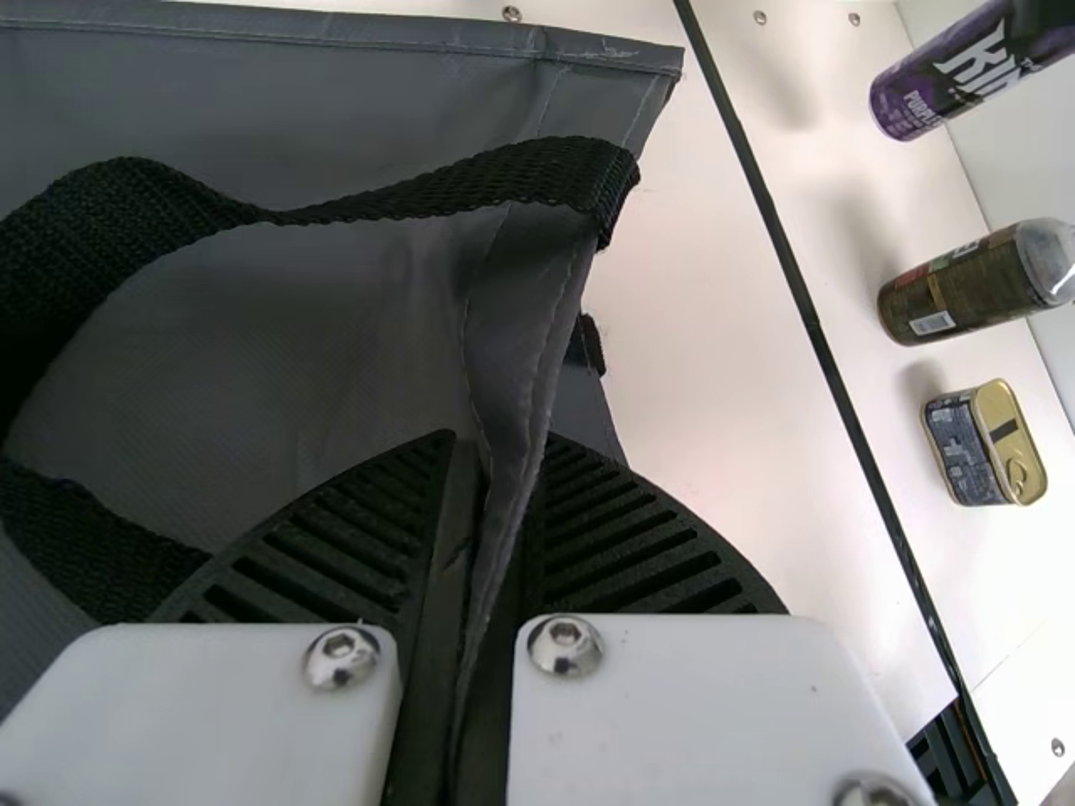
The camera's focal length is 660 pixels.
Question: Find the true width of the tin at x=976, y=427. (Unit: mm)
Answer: 75 mm

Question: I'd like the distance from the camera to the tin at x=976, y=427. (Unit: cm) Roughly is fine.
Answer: 53 cm

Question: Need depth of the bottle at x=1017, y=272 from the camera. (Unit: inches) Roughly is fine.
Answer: 19 in

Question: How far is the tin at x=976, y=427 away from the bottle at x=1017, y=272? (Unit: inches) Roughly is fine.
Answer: 5 in

